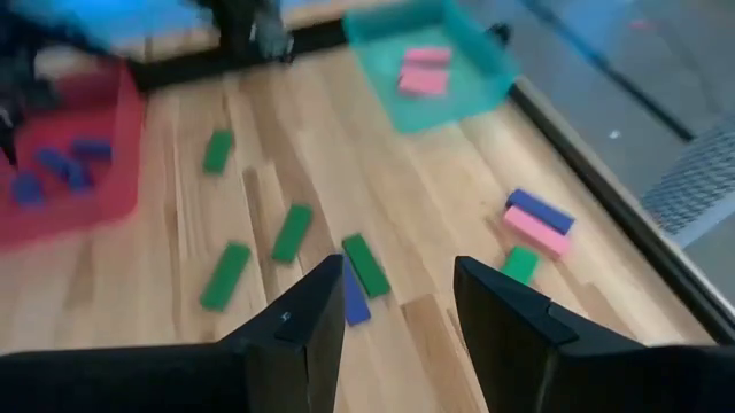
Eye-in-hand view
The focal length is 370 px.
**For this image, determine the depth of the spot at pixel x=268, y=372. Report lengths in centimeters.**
Looks like 4.2 cm.

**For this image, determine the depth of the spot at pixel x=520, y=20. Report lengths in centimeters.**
Looks like 226.4 cm.

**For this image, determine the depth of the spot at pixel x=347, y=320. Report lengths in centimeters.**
Looks like 37.7 cm.

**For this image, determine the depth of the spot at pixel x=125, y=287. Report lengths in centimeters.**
Looks like 41.4 cm.

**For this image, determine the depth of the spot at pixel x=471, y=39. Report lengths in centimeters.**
Looks like 59.8 cm.

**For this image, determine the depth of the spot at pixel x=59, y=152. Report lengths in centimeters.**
Looks like 51.4 cm.

